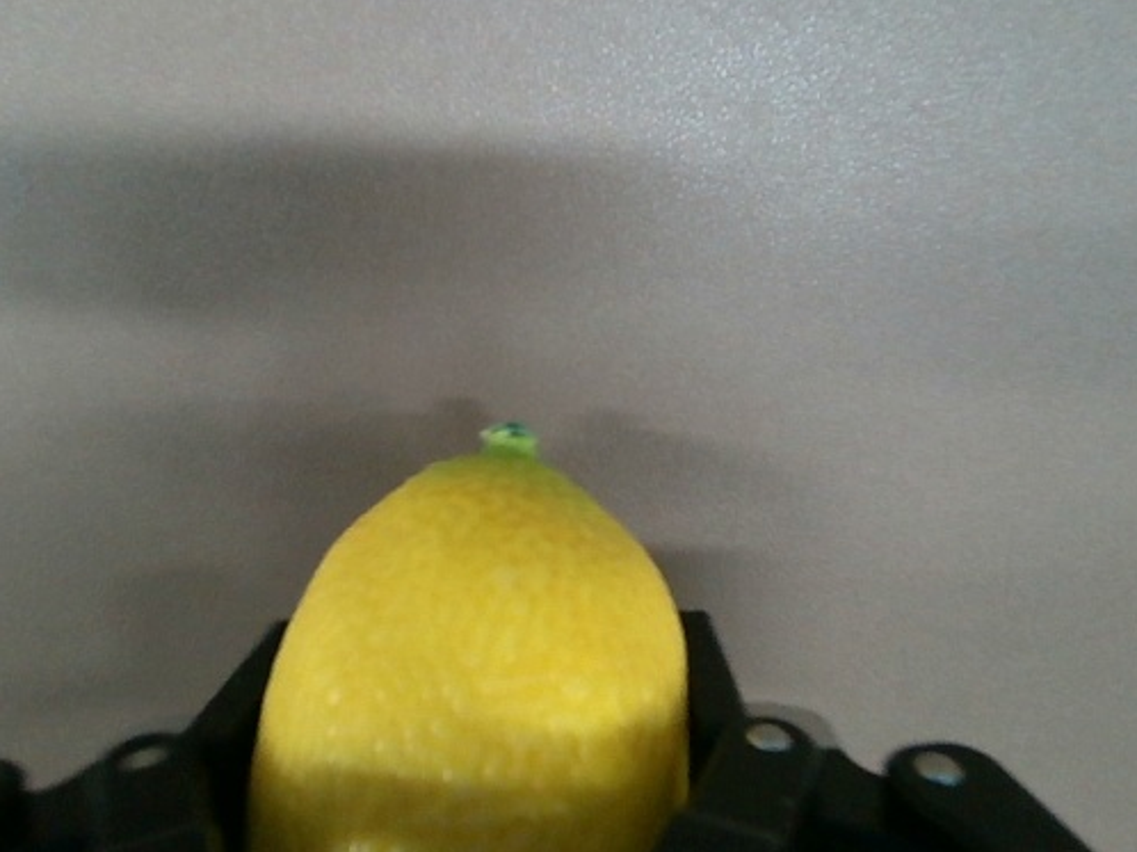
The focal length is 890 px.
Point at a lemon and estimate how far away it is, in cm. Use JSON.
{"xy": [476, 697], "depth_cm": 10.2}
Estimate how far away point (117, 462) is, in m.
0.167
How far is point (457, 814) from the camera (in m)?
0.096
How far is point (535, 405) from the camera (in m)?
0.166
